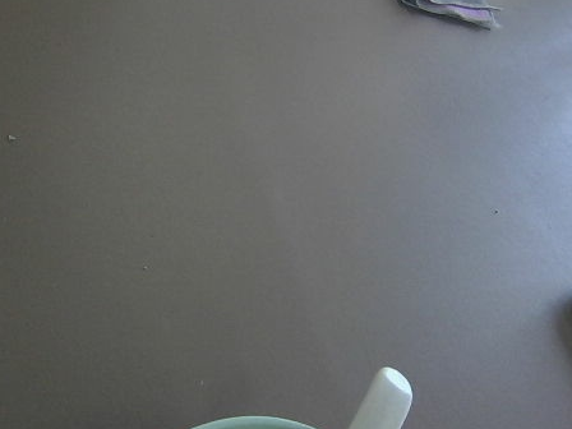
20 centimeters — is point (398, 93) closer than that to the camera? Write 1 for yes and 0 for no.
0
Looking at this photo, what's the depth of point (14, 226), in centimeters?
The camera is 27.5 centimeters from point (14, 226).
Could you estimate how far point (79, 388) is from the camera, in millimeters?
Looks like 248 millimeters.
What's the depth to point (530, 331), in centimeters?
38.6 centimeters or so.
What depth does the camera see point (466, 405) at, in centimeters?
About 33.0 centimeters from the camera.
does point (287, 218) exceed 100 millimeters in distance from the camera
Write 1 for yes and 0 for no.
1
